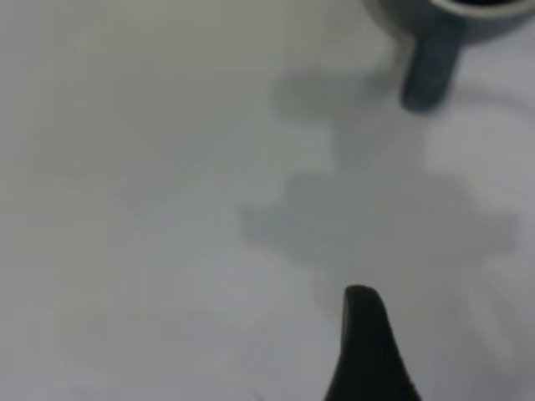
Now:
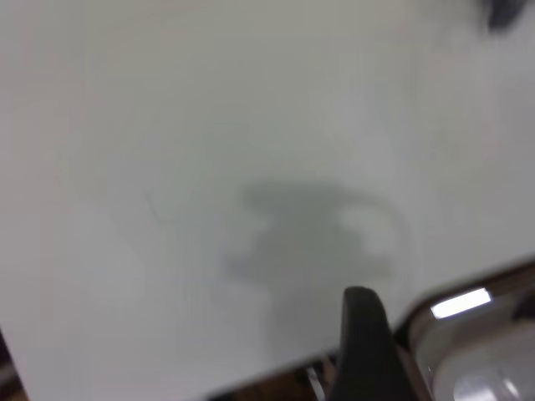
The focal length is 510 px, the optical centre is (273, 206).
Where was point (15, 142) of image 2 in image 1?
[11, 345]
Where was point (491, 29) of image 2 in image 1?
out of view
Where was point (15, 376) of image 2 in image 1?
out of view
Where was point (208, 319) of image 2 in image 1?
out of view
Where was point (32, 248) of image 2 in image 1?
out of view
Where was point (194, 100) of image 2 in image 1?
[237, 202]
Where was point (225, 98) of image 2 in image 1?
[284, 181]
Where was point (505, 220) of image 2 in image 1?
out of view
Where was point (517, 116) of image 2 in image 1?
out of view
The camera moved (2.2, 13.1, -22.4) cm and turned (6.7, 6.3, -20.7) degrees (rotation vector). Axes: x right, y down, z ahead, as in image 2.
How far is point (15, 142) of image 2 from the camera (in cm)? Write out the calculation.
Same point in image 1: (11, 345)
Lens distortion: small
Corrected for the turn = (11, 345) rotated by (-6.7, -6.3, 20.7) degrees = (-121, 298)
Parallax in y = 298 - 142 = 156 px
Pixels from centre = 298 - 206 = 92 px
Depth = (focal length * move down - pixels from centre * move ahead) / parallax = (510 * 13.1 - 92 * (-22.4)) / 156 = (6681 - (-2060.8)) / 156 = 8741.8 / 156 = 56.0 cm
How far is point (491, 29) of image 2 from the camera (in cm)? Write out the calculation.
Same point in image 1: out of view, so can't triangulate
Depth by eye: about 50.4 cm
